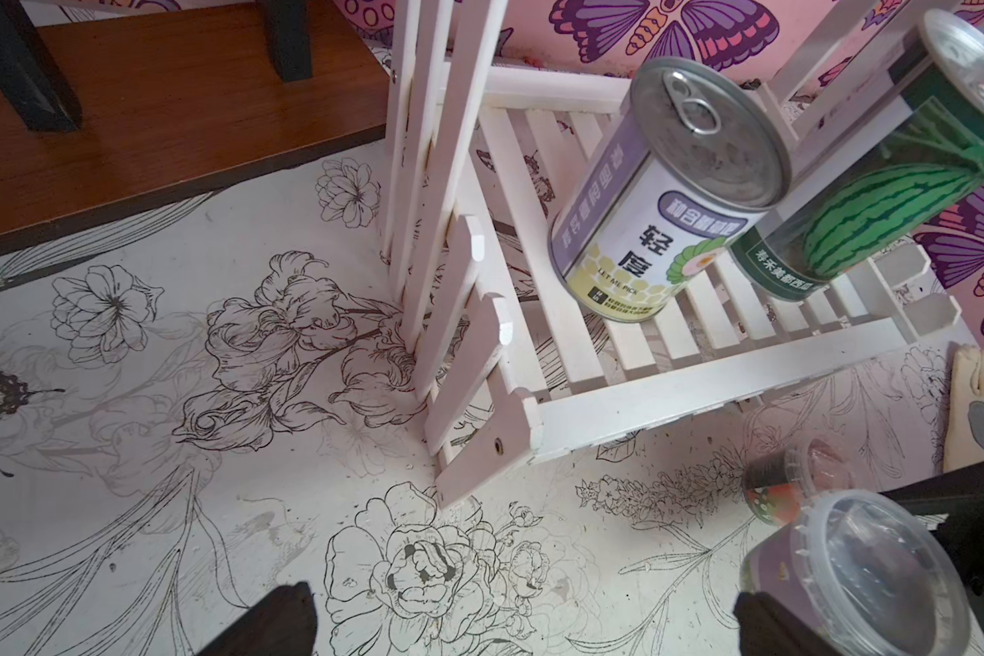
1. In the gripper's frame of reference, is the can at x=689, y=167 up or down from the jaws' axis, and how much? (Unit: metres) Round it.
You'd move 0.07 metres up.
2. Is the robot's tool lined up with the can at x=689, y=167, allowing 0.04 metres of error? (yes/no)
No
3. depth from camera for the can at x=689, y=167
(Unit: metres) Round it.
It's 0.16 metres away.
